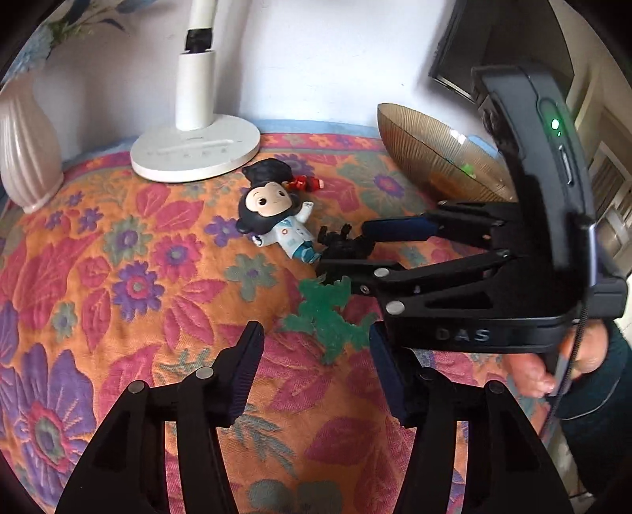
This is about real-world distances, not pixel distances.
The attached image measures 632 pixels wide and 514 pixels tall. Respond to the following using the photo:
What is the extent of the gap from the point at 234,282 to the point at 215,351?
0.151 feet

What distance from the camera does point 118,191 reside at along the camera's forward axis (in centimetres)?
16.8

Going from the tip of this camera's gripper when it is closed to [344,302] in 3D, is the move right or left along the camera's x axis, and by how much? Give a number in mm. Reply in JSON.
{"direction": "right", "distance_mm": 20}

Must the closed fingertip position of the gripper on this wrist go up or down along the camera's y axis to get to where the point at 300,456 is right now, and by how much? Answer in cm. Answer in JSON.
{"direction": "down", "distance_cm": 6.1}

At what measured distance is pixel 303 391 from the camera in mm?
116

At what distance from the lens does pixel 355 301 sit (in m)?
0.159

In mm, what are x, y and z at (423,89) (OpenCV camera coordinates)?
(242, -382, 390)

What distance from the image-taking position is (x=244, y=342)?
90mm

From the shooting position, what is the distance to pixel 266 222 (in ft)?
0.507

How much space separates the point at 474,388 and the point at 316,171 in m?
0.241

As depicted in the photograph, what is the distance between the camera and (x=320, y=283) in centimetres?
16.1

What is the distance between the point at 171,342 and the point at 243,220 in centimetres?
9.1

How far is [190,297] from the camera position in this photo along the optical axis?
13.3cm

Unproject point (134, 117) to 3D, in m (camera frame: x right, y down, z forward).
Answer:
(-0.262, -0.216, 0.235)

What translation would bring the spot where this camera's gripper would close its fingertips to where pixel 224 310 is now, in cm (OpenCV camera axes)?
(-5.1, -0.7, 0.3)

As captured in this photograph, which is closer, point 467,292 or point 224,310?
point 467,292

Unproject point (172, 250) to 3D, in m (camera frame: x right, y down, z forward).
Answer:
(-0.098, -0.010, 0.150)

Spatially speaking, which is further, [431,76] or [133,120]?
[431,76]

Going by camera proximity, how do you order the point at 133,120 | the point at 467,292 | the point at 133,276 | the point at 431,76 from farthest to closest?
the point at 431,76 > the point at 133,120 > the point at 133,276 > the point at 467,292

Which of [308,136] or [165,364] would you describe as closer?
[165,364]

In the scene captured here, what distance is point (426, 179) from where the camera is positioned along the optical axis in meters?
0.231

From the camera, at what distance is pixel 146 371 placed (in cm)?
9.9

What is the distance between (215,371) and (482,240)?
157 mm

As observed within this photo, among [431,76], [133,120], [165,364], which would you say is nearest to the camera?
[165,364]

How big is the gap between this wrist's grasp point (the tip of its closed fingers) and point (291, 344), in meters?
0.015

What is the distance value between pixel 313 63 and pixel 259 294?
37.0cm

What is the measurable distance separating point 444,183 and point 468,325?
0.195 metres
